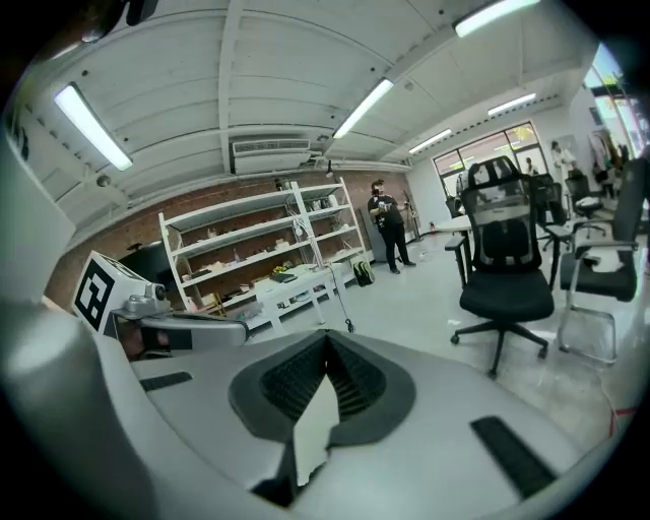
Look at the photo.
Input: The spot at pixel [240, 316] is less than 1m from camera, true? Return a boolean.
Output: False
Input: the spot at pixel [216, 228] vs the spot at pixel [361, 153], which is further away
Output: The spot at pixel [361, 153].
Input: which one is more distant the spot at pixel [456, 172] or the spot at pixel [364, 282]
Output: The spot at pixel [456, 172].
